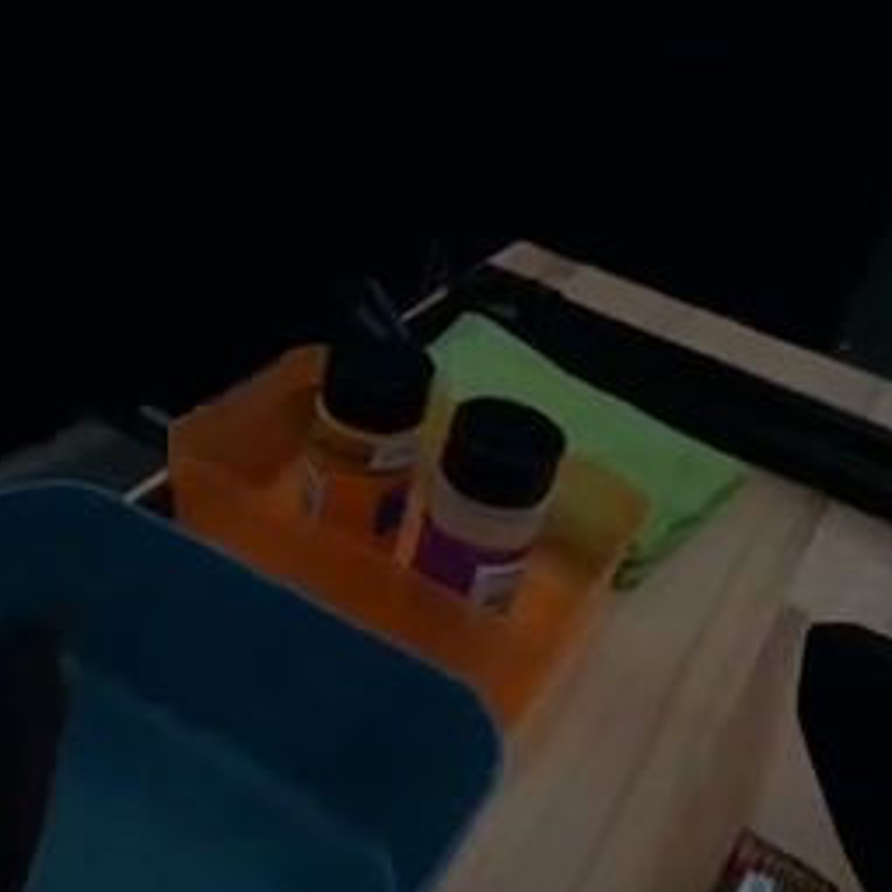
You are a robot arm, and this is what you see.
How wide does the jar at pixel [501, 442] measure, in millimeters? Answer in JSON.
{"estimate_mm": 45}
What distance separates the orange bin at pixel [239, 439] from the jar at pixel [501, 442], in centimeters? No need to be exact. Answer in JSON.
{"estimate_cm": 14}
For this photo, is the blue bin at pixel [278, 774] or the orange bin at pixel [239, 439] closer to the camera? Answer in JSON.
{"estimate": "blue bin"}
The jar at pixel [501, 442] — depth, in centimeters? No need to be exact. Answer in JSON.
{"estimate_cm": 44}
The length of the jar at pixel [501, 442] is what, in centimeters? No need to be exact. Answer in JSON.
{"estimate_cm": 8}
